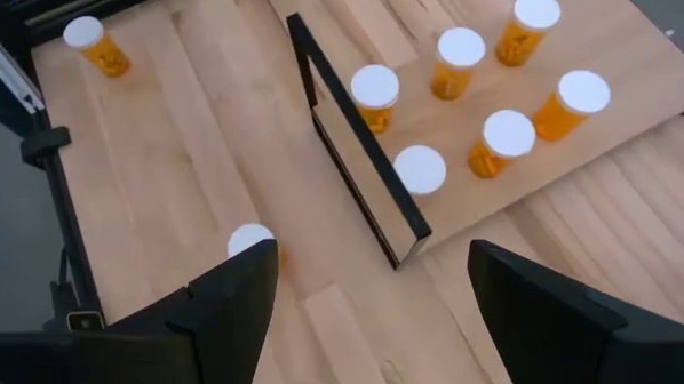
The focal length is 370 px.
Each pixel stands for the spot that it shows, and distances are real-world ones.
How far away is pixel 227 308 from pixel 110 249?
0.44m

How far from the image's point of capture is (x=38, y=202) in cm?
45.0

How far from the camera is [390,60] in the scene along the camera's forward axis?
489 mm

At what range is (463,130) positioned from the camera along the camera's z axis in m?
0.40

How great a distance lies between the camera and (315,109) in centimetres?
42.2

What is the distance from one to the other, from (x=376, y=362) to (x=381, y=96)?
0.865 ft

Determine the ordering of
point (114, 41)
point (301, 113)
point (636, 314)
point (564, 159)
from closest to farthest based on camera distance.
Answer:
point (636, 314) → point (564, 159) → point (301, 113) → point (114, 41)

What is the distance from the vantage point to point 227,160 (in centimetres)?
45.7

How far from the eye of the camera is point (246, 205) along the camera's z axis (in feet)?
1.44

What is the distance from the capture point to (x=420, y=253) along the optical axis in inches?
16.10

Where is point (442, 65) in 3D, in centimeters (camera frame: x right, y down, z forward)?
(9.9, -12.5, 36.7)

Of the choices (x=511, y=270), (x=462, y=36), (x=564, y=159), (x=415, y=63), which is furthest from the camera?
(x=415, y=63)

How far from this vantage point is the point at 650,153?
430mm

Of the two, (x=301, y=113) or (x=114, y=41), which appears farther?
(x=114, y=41)

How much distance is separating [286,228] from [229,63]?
0.808ft

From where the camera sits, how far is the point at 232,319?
7.4cm

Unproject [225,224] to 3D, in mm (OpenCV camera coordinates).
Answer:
(-134, 38, 431)

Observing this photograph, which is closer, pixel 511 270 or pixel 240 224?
pixel 511 270

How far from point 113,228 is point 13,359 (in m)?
0.47

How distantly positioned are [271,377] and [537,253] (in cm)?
30.9

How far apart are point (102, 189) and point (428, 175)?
0.39 m

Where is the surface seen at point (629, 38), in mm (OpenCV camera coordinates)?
(337, -180, 430)
